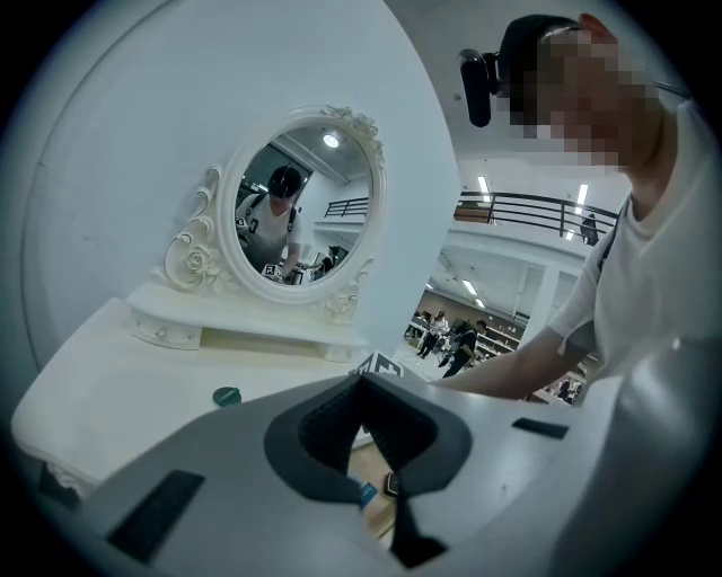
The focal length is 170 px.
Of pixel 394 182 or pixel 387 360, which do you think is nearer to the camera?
pixel 387 360

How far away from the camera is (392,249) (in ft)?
2.522

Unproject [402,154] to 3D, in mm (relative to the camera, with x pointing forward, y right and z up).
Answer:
(614, 188, 588)

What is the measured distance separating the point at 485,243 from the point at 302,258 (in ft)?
9.905

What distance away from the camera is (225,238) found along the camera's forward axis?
36.0cm

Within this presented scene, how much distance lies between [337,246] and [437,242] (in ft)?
2.519

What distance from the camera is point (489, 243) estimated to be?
235.4cm

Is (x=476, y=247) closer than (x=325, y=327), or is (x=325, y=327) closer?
(x=325, y=327)

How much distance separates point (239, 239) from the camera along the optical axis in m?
0.404

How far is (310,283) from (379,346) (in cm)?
60.7

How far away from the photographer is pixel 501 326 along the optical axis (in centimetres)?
453.8

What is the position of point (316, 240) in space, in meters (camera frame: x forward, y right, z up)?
(0.571, -0.148, 0.172)

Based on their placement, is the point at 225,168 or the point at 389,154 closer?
the point at 225,168

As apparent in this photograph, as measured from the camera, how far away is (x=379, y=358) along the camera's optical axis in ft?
0.889

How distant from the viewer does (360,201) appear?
0.624m

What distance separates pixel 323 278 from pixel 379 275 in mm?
274

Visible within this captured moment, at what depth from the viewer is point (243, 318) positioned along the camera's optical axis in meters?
0.400

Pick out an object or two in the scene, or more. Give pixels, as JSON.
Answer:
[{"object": "oval mirror", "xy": [299, 204]}]
